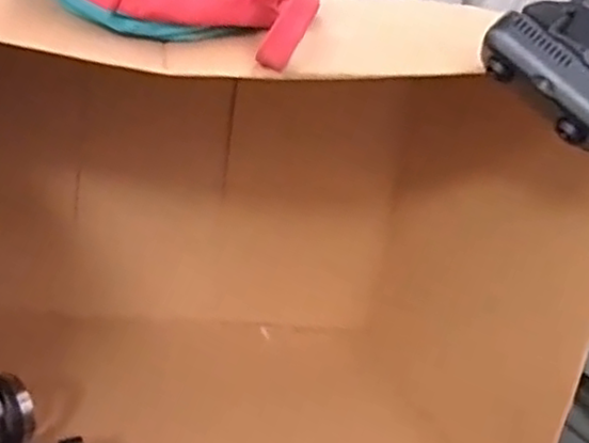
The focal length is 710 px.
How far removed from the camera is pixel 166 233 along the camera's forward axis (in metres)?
0.915

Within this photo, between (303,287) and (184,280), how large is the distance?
15.6 centimetres

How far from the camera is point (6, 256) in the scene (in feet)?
2.777

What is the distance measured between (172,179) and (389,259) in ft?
0.962

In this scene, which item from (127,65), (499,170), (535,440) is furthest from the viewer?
(499,170)

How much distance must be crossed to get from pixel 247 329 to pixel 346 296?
0.136 metres

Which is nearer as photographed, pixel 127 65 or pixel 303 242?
pixel 127 65

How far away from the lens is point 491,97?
2.759 ft

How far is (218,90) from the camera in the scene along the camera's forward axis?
85.5 centimetres

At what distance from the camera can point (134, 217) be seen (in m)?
0.900

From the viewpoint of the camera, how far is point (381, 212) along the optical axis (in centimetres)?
91.7

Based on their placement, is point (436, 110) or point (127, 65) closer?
point (127, 65)

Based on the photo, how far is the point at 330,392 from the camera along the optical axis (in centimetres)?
92.5

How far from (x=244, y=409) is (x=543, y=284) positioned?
0.436 meters

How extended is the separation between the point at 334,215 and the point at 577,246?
36.2 centimetres

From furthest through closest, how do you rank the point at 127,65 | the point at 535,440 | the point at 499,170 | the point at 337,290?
the point at 337,290, the point at 499,170, the point at 535,440, the point at 127,65

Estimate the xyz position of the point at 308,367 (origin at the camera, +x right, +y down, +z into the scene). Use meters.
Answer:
(0.014, 0.184, 0.935)

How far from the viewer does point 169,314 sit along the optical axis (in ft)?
3.057

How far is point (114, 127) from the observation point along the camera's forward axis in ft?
2.781

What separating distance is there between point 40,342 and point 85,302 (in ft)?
0.435

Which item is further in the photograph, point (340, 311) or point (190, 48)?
point (340, 311)

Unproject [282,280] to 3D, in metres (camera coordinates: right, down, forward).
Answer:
(-0.019, 0.074, 0.942)

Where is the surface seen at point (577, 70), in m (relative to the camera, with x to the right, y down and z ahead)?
(0.172, -0.094, 0.456)
